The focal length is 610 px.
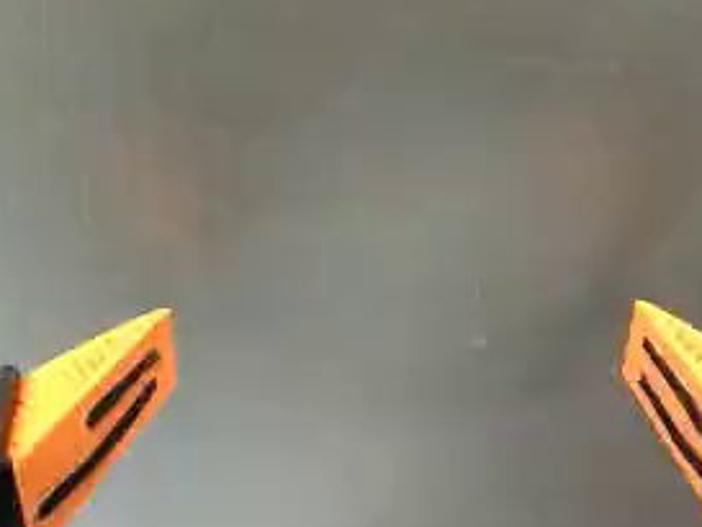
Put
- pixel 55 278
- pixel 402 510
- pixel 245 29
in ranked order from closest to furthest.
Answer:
pixel 245 29
pixel 55 278
pixel 402 510

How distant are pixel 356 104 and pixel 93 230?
0.280 feet

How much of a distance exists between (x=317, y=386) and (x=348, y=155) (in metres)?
0.096

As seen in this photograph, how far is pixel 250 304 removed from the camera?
0.650 ft

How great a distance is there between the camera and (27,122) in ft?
0.513

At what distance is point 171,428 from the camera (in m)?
0.239

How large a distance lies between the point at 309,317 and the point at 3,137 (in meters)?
0.100

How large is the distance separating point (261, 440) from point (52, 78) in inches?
5.96

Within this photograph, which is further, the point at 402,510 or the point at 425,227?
the point at 402,510

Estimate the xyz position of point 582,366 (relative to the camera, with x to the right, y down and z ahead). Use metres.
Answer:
(0.080, 0.035, 0.215)

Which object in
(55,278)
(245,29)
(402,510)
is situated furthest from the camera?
(402,510)

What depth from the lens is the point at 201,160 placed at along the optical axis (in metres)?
0.163

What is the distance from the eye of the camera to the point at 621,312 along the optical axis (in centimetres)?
19.7

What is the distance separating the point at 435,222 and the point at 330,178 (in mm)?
33

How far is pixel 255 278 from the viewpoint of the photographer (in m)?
0.191

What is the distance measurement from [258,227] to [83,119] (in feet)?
0.175

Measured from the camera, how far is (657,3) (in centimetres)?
12.9

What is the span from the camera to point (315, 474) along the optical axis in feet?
0.846

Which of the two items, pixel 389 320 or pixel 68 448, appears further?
pixel 389 320

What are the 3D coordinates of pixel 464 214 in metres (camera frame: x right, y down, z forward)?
(0.032, -0.014, 0.172)

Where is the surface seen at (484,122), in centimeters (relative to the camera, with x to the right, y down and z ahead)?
(3.4, -3.6, 15.2)

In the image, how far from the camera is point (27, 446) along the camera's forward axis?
0.129 metres

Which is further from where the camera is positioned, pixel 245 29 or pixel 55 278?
pixel 55 278
